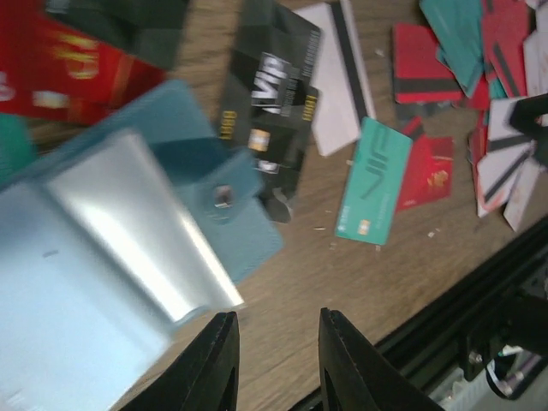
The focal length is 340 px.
The vertical direction in the image that takes the gripper away from the red VIP card located at (423, 80) is down.
On the horizontal axis of the image, the gripper is positioned relative to the teal-green credit card located at (383, 149) on the left.
From the jaws, the red VIP card located at (423, 80) is off to the right as seen in the photo.
The teal-green credit card located at (383, 149) is the target; the vertical direction the red VIP card located at (423, 80) needs to travel in the image is down.
